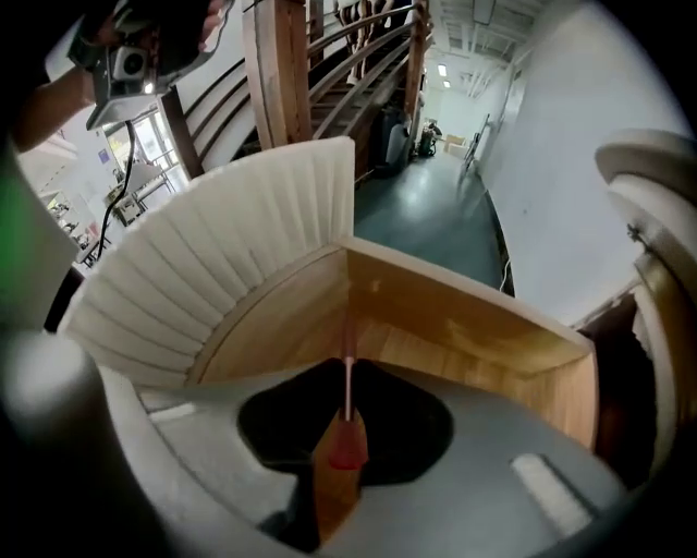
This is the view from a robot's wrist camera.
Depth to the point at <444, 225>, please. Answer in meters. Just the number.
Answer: 1.308
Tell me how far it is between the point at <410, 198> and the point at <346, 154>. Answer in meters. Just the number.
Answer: 1.560
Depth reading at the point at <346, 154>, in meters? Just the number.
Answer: 0.227
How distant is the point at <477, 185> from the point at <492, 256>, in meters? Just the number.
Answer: 1.702
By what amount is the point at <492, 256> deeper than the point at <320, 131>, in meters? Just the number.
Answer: 0.412
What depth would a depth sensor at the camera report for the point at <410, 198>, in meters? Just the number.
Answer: 1.526
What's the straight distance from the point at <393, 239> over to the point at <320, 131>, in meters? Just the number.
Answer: 0.851
